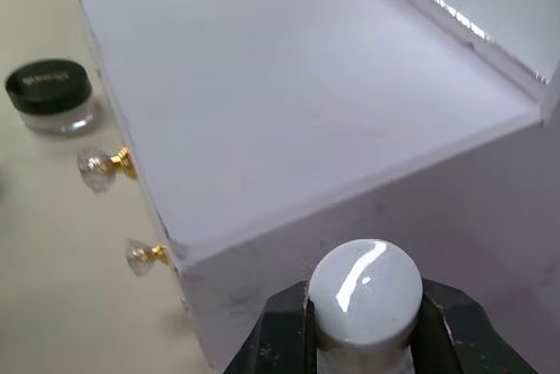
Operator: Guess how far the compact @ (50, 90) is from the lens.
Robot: Roughly 11.5 inches.
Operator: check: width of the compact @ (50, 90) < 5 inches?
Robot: Yes
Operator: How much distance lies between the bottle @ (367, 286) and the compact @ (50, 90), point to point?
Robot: About 12.0 inches apart.
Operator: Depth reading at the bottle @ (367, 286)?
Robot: Approximately 3.4 inches.
